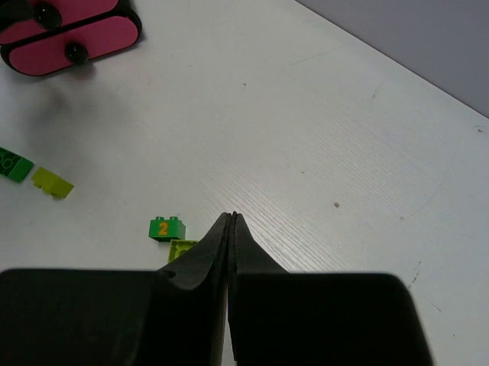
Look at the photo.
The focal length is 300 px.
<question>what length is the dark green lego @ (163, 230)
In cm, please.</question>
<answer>3.9 centimetres</answer>
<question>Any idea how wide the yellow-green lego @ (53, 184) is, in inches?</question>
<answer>0.9 inches</answer>
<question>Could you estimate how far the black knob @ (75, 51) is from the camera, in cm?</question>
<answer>41.0 centimetres</answer>
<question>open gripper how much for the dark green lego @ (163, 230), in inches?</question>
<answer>0.9 inches</answer>
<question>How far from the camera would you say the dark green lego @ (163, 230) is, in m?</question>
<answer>0.322 metres</answer>
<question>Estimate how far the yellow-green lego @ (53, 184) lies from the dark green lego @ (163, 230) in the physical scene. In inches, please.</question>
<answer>6.0 inches</answer>
